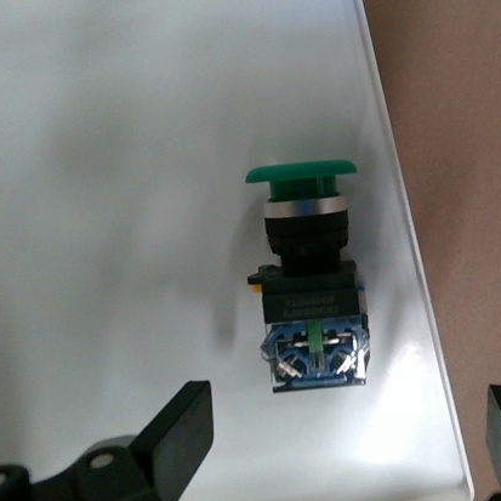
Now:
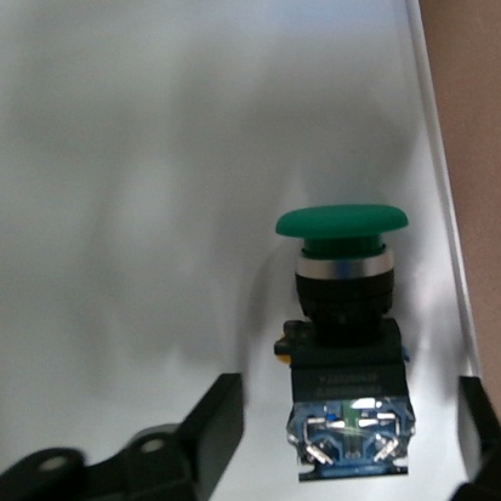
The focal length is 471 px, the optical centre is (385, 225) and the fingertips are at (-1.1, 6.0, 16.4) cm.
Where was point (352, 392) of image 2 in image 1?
[314, 312]
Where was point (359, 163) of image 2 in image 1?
[319, 128]
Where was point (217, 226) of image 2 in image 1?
[200, 188]
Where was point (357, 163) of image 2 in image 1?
[317, 128]
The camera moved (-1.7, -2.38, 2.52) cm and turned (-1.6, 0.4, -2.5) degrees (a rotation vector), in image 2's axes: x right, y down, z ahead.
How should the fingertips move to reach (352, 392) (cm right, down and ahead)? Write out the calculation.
In image 1: (314, 312)
Lens distortion: small
With the camera's turn undone = (314, 312) rotated by (1.6, -0.4, 2.5) degrees = (308, 295)
Parallax in y = 295 - 392 = -97 px
Pixels from centre = 295 - 225 = 70 px
Depth = (focal length · move down - pixels from centre · move ahead) / parallax = (471 · (-2.38) - 70 · 2.52) / (-97) = (-1120.98 - 176.4) / (-97) = -1297.38 / (-97) = 13.4 cm
Right of the camera = (x - centre x) · depth / focal length = (352 - 385) · 13.4 / 471 = -0.9 cm
Down from the camera = (y - centre y) · depth / focal length = (392 - 225) · 13.4 / 471 = 4.8 cm
From the fingertips = (right, down, depth) - fingertips = (-0.9, 4.8, 13.4) - (-1.1, 6.0, 16.4) = (0.2, -1.2, -3.0) cm
Between the fingers? maybe
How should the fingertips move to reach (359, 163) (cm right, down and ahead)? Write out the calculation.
In image 1: (319, 128)
Lens distortion: small
With the camera's turn undone = (319, 128) rotated by (1.6, -0.4, 2.5) degrees = (320, 111)
Parallax in y = 111 - 163 = -52 px
Pixels from centre = 111 - 225 = -114 px
Depth = (focal length · move down - pixels from centre · move ahead) / parallax = (471 · (-2.38) - (-114) · 2.52) / (-52) = (-1120.98 - (-287.28)) / (-52) = -833.7 / (-52) = 16.0 cm
Right of the camera = (x - centre x) · depth / focal length = (359 - 385) · 16.0 / 471 = -0.9 cm
Down from the camera = (y - centre y) · depth / focal length = (163 - 225) · 16.0 / 471 = -2.1 cm
From the fingertips = (right, down, depth) - fingertips = (-0.9, -2.1, 16.0) - (-1.1, 6.0, 16.4) = (0.2, -8.1, -0.4) cm
Between the fingers? no
